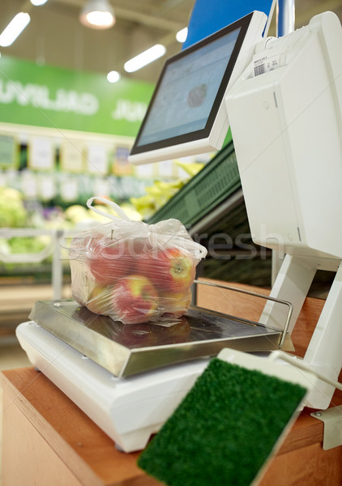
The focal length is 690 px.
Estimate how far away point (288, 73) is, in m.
0.966
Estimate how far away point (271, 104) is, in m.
0.975
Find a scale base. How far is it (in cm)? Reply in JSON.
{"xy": [109, 390], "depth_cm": 86.1}
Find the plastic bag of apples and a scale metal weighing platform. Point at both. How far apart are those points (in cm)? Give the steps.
Plastic bag of apples: pixel (134, 268), depth ≈ 101.5 cm
Scale metal weighing platform: pixel (133, 361), depth ≈ 87.1 cm
Difference in the image plane ≈ 11.2 cm
Depth difference = 101.5 - 87.1 = 14.4 cm
Distance = √(difference in the image plane² + depth difference²) = √(11.2² + 14.4²) = 18.2 cm
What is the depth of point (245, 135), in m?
1.042
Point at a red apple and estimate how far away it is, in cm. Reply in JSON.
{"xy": [168, 269], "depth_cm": 102.0}
